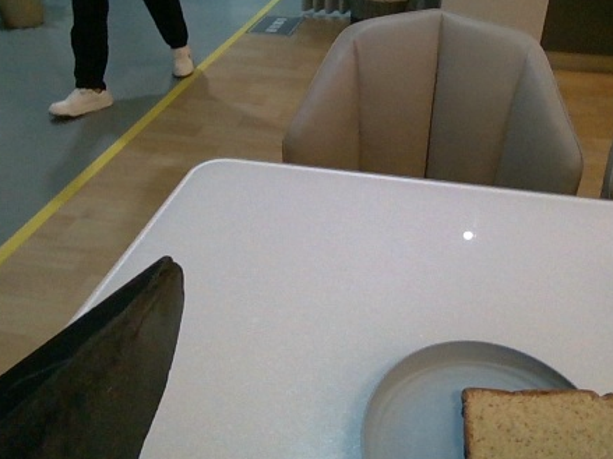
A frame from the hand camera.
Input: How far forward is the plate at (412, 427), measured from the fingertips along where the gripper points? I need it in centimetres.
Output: Roughly 21 centimetres.
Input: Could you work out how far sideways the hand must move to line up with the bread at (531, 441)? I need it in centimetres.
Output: Right by 12 centimetres.
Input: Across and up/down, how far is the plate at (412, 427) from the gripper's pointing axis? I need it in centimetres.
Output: Right by 4 centimetres, then down by 35 centimetres.
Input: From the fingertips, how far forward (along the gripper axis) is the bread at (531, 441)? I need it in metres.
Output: Roughly 0.18 metres.
